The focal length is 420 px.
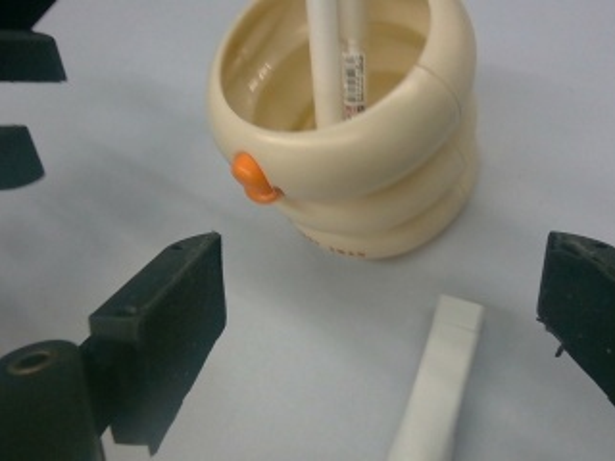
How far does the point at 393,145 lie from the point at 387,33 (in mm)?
89

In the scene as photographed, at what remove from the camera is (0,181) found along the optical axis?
0.162m

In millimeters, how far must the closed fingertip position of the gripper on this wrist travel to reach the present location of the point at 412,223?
72

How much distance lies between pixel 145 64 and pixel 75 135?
0.257ft

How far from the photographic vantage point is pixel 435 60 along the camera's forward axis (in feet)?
0.409

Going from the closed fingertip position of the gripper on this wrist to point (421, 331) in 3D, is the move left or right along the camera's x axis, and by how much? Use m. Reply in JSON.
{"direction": "right", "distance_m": 0.035}

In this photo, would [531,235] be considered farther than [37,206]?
No

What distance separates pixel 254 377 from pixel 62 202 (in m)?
0.206

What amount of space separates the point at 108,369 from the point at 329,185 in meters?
0.084

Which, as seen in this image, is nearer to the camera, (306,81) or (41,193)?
(306,81)

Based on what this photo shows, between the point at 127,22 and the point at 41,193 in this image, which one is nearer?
the point at 41,193

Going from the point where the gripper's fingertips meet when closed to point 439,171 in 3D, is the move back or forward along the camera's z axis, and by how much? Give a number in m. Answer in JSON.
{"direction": "forward", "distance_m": 0.043}

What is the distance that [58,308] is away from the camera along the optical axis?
27.9cm

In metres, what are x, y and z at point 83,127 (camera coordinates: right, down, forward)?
(-0.175, -0.081, 0.343)

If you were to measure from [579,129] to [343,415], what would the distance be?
179mm

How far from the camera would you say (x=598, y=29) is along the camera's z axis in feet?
0.691

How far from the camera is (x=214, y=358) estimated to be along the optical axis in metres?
0.225

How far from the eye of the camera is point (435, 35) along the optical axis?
127mm

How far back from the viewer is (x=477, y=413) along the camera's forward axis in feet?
0.553

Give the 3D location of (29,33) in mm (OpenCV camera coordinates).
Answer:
(-142, -102, 227)

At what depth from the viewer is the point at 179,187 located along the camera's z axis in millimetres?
281

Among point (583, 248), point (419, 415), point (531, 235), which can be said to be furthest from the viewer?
point (531, 235)

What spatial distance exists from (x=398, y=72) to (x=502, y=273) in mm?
113

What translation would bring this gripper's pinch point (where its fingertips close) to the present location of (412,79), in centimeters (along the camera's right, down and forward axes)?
(1.3, -5.2, 1.2)

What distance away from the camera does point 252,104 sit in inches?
7.36

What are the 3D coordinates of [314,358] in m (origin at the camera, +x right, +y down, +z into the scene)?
(0.004, 0.062, 0.204)

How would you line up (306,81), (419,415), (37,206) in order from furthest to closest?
(37,206) → (306,81) → (419,415)
